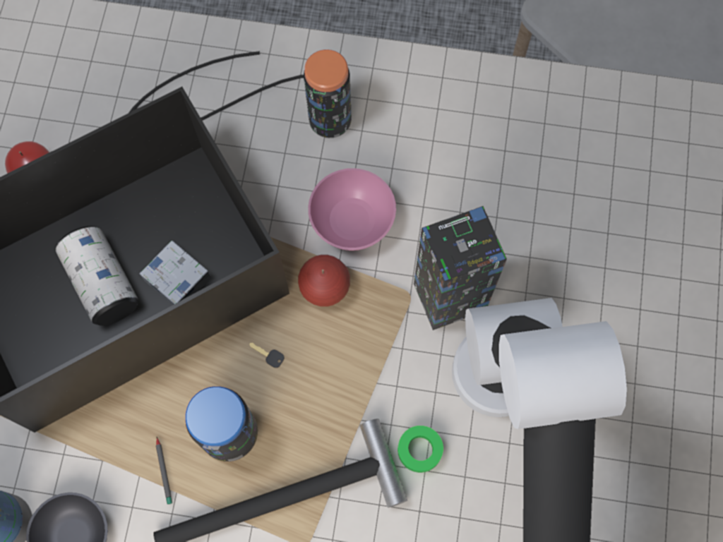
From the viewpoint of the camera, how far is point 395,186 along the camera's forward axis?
141.1 centimetres

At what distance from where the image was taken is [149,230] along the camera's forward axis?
4.545 feet

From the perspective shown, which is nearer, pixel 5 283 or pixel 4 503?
pixel 4 503

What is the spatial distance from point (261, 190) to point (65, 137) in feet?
0.979

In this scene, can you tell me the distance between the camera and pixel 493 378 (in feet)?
3.730

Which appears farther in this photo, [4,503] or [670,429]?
[670,429]

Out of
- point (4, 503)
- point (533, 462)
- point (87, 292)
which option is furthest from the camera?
point (87, 292)

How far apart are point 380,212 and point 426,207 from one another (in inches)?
2.67

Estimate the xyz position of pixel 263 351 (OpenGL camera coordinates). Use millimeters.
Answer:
(-131, -108, -1330)

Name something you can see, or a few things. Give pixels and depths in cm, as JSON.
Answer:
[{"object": "jar", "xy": [327, 93], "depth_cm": 130.9}]

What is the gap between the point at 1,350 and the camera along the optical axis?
4.371 ft

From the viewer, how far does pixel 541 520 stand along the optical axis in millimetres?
987

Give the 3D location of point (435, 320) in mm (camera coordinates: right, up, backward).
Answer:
(96, -64, -1293)

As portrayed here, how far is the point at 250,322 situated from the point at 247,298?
0.071 meters

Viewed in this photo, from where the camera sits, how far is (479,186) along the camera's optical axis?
1.410 metres

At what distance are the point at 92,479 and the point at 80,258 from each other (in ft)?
0.941

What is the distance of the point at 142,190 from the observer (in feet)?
4.607

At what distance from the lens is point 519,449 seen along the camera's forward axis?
1.292m
